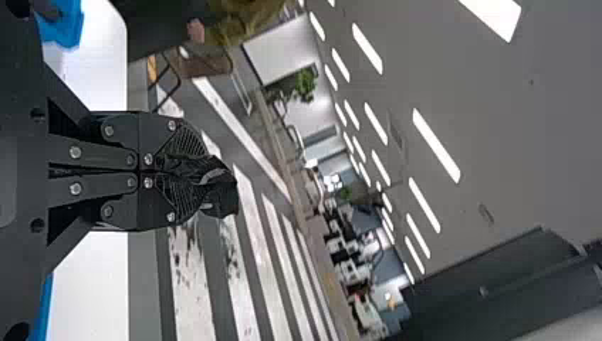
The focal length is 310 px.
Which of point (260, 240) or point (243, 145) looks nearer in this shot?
point (260, 240)

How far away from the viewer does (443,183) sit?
4925 mm

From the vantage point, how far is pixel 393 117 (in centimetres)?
594.4

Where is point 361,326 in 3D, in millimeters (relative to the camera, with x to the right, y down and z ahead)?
(1482, 4193, 8190)

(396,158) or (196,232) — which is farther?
(396,158)

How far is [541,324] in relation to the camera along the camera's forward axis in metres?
1.231

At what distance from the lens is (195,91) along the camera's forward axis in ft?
12.279

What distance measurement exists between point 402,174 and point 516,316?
19.215 ft

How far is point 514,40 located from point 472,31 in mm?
520

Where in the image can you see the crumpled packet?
[223,192]

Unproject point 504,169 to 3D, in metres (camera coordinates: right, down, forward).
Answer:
(2.036, 0.007, 3.134)

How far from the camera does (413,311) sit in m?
1.295

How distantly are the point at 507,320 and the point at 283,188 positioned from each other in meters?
5.839

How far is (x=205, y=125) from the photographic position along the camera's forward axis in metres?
3.585

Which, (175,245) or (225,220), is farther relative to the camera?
(225,220)

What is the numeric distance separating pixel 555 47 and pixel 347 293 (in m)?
8.694

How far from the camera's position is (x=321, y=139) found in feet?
31.073

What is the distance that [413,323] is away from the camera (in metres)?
1.222
